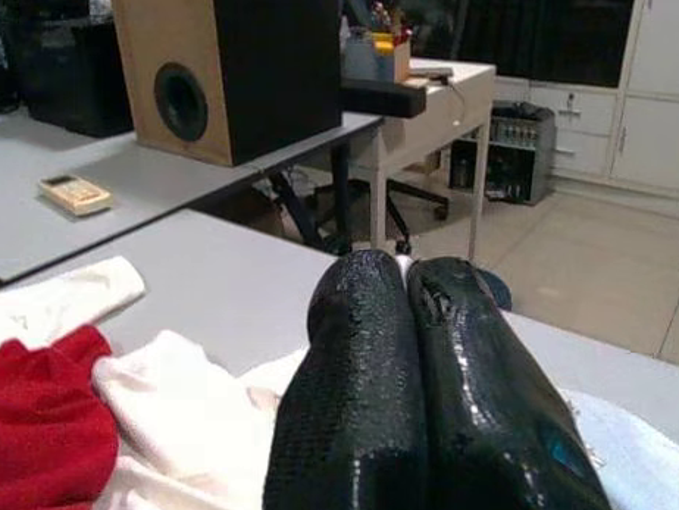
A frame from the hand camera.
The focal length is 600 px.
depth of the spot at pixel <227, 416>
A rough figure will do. It's about 361 mm away.
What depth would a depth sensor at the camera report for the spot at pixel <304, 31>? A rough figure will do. The spot at pixel <304, 31> sits about 885 mm away.
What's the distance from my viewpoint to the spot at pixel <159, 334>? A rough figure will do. The spot at pixel <159, 334> sits about 461 mm away.
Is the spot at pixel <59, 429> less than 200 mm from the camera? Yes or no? no
